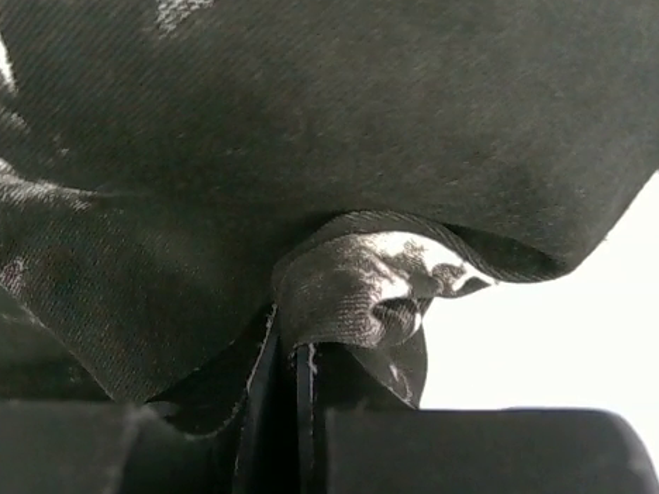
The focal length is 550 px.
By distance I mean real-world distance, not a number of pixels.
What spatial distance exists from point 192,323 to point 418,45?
98 mm

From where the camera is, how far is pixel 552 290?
239mm

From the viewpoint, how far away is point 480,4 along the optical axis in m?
0.129

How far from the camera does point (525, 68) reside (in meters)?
0.137

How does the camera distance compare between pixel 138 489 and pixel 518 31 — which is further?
pixel 518 31

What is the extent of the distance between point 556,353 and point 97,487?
0.262 m

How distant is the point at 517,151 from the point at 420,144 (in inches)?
1.03

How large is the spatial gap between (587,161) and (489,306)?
3.87 inches

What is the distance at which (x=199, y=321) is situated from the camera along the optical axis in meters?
0.162

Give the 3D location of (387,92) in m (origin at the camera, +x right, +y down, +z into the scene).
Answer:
(0.014, -0.037, 0.132)

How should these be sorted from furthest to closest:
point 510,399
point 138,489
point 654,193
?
point 510,399 > point 654,193 > point 138,489

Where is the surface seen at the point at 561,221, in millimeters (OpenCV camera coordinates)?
(63, -7, 152)

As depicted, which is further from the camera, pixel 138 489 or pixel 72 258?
pixel 72 258

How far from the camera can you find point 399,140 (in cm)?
13.7

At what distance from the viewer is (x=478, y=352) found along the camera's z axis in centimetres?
24.9

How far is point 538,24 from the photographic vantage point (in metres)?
0.134

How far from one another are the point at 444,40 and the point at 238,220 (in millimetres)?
69

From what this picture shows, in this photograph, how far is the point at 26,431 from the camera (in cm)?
3.2

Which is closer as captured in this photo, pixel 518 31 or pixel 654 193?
pixel 518 31

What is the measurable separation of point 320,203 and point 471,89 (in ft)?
0.154

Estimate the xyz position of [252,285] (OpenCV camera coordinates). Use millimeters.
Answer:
(-22, 11, 158)

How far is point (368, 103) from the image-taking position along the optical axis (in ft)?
0.432

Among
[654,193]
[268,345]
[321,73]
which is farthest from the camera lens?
[654,193]
